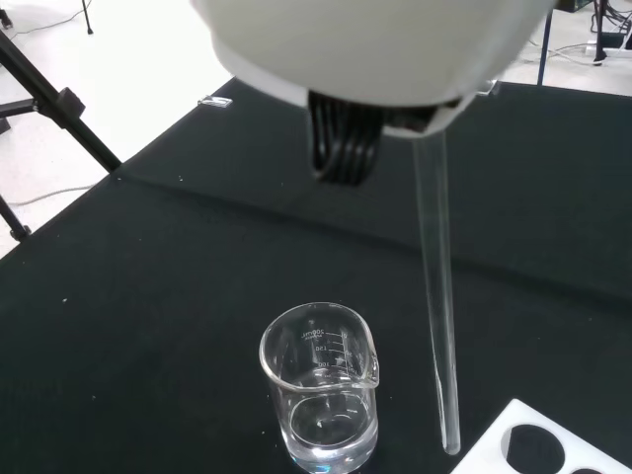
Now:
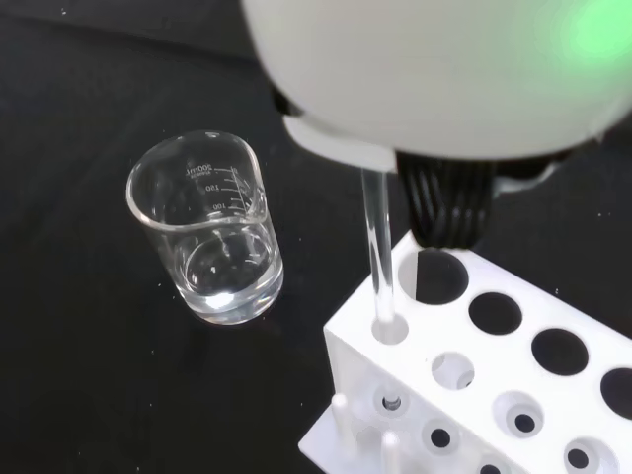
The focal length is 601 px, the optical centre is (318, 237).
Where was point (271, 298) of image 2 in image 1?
[366, 456]
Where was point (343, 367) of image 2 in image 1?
out of view
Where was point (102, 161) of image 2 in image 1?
[212, 312]
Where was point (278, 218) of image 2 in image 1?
hidden
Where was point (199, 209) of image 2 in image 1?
[308, 365]
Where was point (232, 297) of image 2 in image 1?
[335, 451]
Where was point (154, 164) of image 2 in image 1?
[280, 327]
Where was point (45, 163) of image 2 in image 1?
[163, 311]
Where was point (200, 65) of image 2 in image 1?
[298, 231]
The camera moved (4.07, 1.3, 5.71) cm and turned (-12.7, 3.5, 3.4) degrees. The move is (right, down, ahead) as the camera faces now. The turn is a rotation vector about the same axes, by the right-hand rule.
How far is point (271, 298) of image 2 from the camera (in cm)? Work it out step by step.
In image 1: (366, 456)
Lens distortion: small
With the camera's turn undone = (366, 456) rotated by (12.7, -3.5, -3.4) degrees = (336, 312)
Disparity in x = 336 - 271 = 65 px
Pixels from centre = 336 - 318 = 18 px
Depth = (focal length * move right - pixels from centre * move ahead) / disparity = (601 * 4.07 - 18 * 5.71) / 65 = (2446.07 - 102.78) / 65 = 2343.29 / 65 = 36.1 cm
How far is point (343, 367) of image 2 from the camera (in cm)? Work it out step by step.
In image 1: out of view, so can't triangulate
Depth: about 27.9 cm
